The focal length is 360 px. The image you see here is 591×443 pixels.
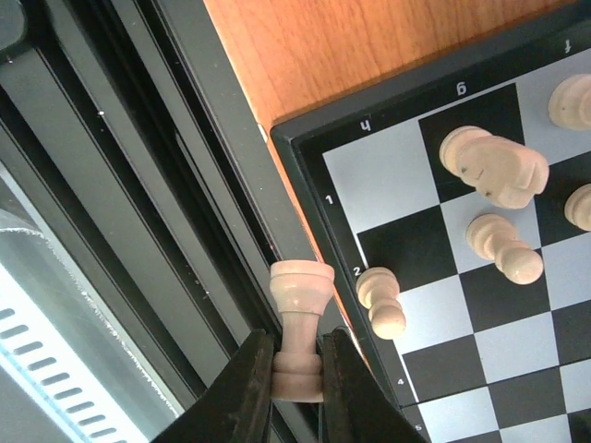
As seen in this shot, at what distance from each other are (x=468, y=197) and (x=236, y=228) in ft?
0.338

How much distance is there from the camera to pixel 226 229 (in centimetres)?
17.6

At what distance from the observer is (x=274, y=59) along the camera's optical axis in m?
0.125

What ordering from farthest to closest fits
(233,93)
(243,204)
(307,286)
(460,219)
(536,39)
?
(243,204)
(233,93)
(460,219)
(536,39)
(307,286)

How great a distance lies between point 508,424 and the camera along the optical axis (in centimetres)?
17.4

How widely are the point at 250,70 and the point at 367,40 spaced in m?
0.042

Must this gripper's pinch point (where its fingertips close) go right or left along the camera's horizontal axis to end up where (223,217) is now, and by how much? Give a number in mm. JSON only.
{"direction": "left", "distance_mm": 36}

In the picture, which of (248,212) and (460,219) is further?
(248,212)

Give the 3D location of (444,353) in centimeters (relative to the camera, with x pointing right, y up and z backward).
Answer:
(6.5, -5.7, -15.6)

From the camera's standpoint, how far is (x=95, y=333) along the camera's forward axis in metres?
0.175

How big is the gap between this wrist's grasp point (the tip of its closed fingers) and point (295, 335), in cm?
1.2

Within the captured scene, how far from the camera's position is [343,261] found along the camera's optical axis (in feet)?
0.455

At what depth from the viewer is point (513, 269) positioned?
0.359ft

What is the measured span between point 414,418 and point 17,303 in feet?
0.647

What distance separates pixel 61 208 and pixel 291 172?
0.333ft

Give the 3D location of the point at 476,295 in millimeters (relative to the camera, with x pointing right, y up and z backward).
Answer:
(73, -30, -144)

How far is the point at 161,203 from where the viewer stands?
151mm

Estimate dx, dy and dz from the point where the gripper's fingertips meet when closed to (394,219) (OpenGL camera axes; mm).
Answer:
(35, 34, -36)

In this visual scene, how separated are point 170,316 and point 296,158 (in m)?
0.103

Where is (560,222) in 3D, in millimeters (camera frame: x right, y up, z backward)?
(97, -1, -131)

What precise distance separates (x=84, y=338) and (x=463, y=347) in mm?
178

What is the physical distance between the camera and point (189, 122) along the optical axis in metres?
0.156

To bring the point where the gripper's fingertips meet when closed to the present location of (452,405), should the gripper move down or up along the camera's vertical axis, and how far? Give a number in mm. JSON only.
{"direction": "down", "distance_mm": 53}

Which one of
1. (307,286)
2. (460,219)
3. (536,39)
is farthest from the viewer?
(460,219)

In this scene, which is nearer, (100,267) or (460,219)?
(460,219)

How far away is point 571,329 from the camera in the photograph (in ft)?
0.494

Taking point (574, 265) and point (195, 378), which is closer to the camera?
point (574, 265)
